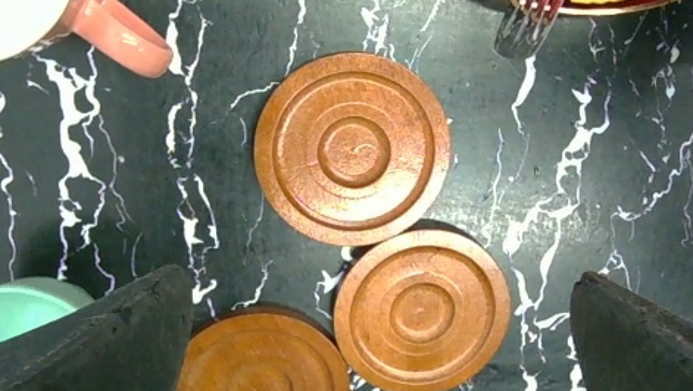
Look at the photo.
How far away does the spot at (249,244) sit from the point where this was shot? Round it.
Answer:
37 cm.
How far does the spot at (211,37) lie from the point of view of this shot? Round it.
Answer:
34 cm.
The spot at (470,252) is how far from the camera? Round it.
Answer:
38 cm.
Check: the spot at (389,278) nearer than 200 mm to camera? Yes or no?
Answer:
No.
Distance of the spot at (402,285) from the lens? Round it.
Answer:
38 cm.
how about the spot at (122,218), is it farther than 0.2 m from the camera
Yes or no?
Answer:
Yes.
